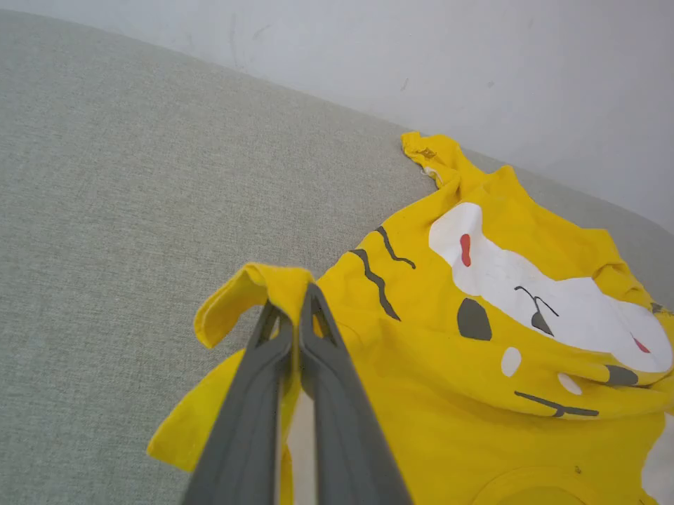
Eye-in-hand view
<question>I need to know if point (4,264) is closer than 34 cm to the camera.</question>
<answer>yes</answer>
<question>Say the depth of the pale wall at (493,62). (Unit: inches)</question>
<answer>Depth: 20.4 in.</answer>
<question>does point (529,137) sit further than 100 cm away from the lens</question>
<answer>no</answer>
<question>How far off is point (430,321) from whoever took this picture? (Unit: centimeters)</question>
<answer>Estimated at 22.7 cm.</answer>
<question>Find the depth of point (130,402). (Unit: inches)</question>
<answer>Looks like 6.1 in.</answer>
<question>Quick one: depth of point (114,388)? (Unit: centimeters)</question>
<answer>Estimated at 15.4 cm.</answer>
